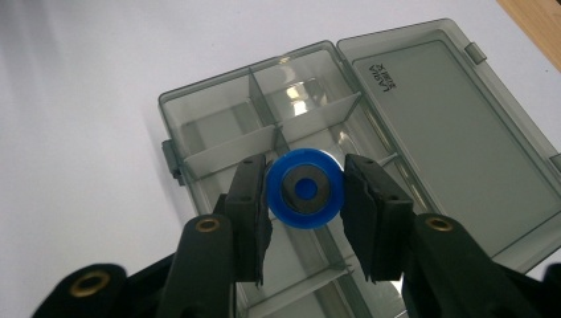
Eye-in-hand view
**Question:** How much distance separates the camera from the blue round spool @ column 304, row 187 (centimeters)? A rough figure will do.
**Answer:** ~9 cm

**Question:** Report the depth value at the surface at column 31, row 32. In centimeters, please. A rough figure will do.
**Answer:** ~24 cm

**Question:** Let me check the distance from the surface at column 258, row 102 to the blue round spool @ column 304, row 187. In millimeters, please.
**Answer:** ~135 mm

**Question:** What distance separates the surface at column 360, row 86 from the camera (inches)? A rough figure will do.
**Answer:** ~8 in

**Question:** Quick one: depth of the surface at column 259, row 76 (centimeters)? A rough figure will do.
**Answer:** ~21 cm

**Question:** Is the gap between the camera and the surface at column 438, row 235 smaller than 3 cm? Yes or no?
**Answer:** no

